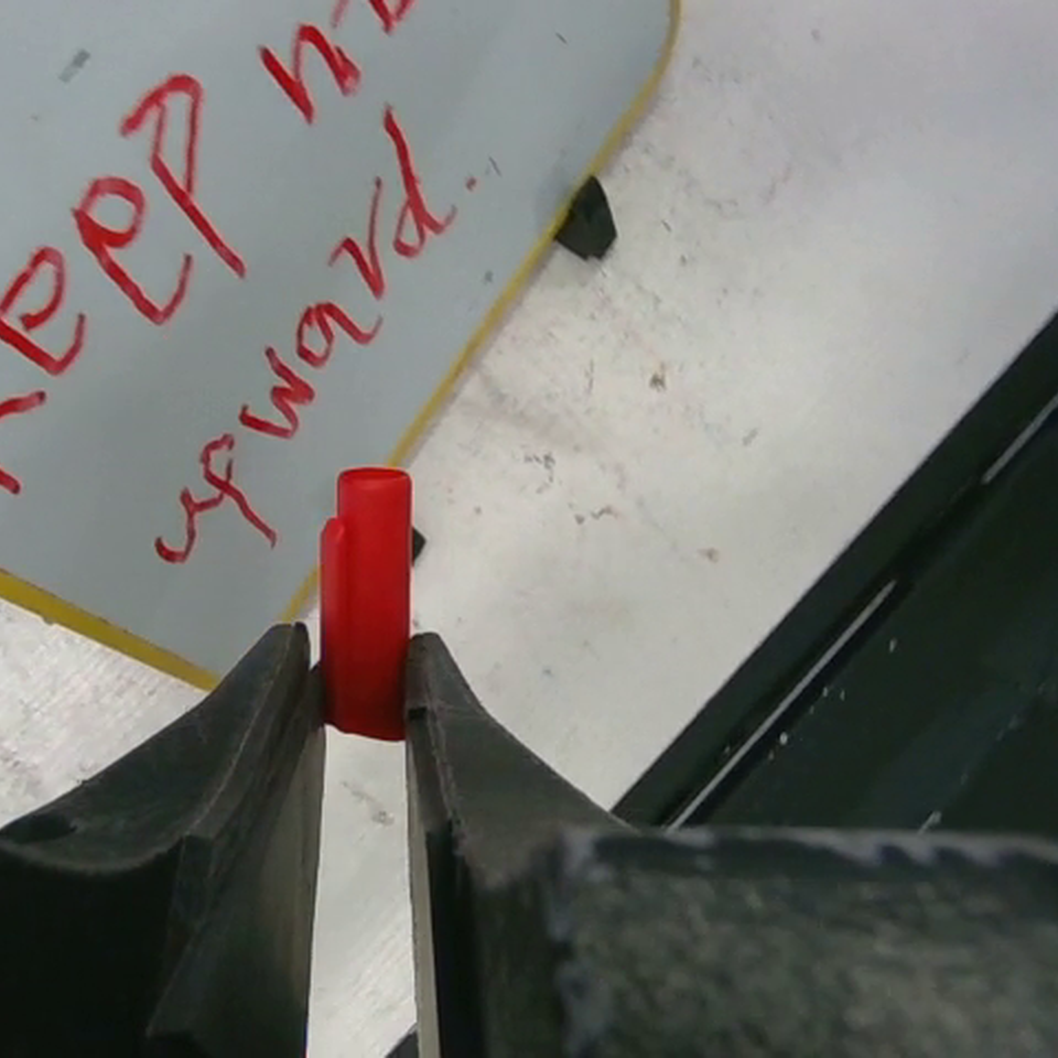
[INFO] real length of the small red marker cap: 3.9 cm
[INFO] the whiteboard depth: 20.1 cm
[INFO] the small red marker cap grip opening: 1.3 cm
